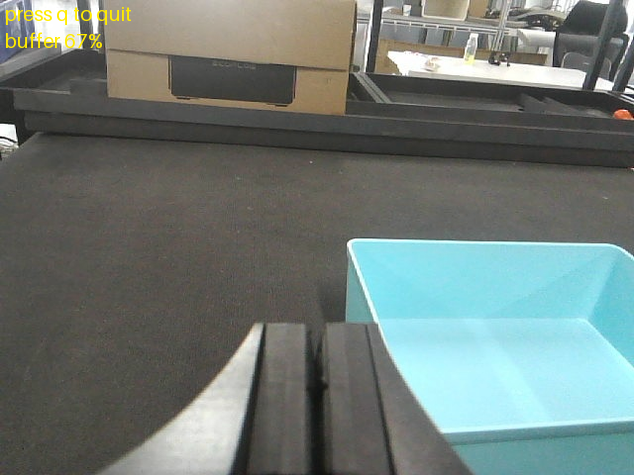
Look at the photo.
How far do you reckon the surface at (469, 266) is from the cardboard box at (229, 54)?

approx. 61.8 centimetres

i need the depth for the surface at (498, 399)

approx. 46.7 centimetres

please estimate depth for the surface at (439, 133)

approx. 101.3 centimetres

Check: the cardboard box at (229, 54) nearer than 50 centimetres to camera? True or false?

false

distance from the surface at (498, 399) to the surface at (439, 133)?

approx. 65.3 centimetres

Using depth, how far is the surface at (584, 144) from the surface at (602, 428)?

approx. 88.4 centimetres

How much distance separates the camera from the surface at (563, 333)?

approx. 55.9 centimetres

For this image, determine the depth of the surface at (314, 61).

approx. 95.4 centimetres

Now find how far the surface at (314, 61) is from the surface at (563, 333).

approx. 64.7 centimetres

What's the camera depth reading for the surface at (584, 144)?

approx. 106.0 centimetres

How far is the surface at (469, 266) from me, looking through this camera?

approx. 53.7 centimetres

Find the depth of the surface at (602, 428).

approx. 32.9 centimetres

